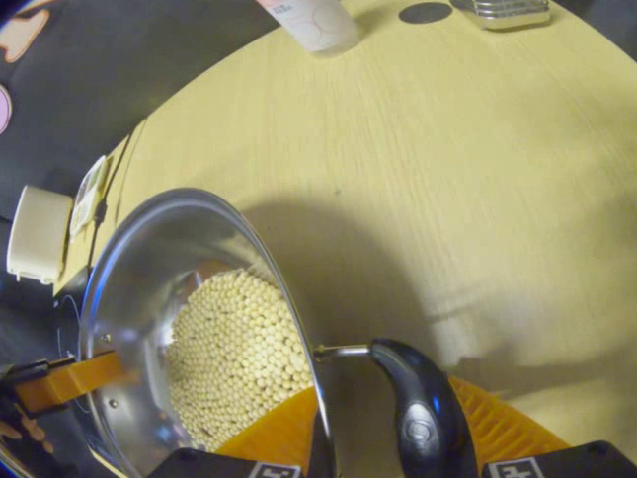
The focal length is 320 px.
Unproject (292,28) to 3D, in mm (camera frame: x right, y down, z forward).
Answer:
(-40, -237, 251)

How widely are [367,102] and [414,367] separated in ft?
0.77

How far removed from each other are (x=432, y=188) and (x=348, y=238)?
0.07m

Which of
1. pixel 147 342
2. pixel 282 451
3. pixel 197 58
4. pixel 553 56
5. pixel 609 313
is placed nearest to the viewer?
pixel 282 451

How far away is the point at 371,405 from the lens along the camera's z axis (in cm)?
16.7

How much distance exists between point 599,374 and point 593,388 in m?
0.01

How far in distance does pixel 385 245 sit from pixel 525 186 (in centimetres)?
10.2

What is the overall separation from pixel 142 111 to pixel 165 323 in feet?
1.54

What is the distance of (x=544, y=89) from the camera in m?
0.17

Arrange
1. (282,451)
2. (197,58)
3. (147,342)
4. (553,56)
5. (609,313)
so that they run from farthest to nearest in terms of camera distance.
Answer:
(197,58) > (147,342) > (553,56) > (609,313) > (282,451)

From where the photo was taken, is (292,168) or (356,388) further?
(292,168)

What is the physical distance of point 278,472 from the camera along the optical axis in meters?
0.06

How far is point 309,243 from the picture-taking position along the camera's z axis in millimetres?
232

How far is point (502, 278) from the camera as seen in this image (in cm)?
15.9

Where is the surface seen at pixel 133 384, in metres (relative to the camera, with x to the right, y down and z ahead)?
(-0.199, 0.158, 0.251)

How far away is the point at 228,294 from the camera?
237 millimetres

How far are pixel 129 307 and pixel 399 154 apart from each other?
27.9 centimetres

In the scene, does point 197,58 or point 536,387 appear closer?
point 536,387

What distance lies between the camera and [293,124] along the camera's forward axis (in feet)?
0.92

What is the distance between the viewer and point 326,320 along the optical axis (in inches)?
8.24

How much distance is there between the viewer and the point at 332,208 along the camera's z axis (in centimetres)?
23.1

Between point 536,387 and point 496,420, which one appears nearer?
point 496,420

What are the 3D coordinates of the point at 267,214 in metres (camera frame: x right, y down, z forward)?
(-0.043, -0.023, 0.261)
